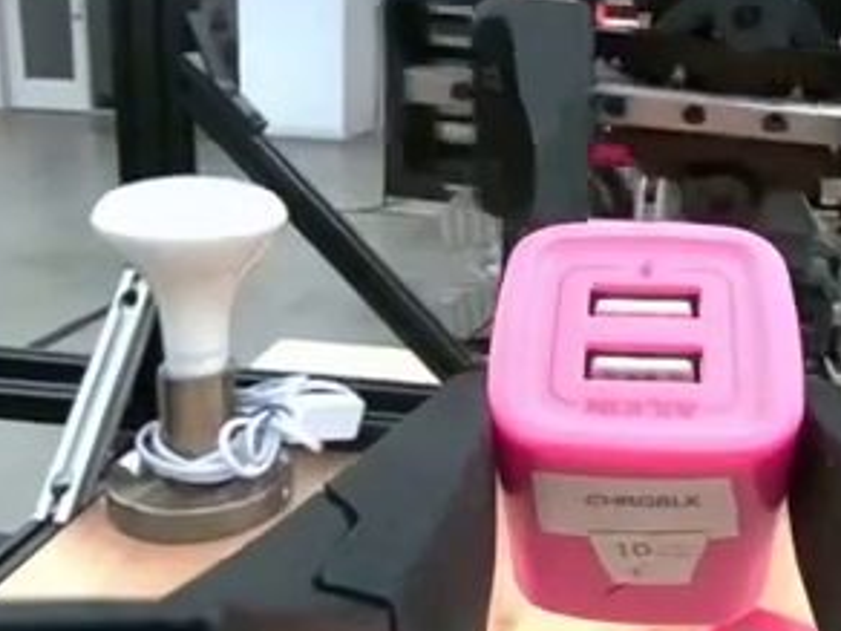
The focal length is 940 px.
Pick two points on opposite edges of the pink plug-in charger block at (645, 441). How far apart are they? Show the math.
Real size ≈ 4.8 cm
Endpoints: (645, 223), (645, 620)
Size in pixels = 620 − 223 = 397 px
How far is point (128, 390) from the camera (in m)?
0.530
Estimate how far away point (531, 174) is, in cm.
19.6
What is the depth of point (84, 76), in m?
5.149
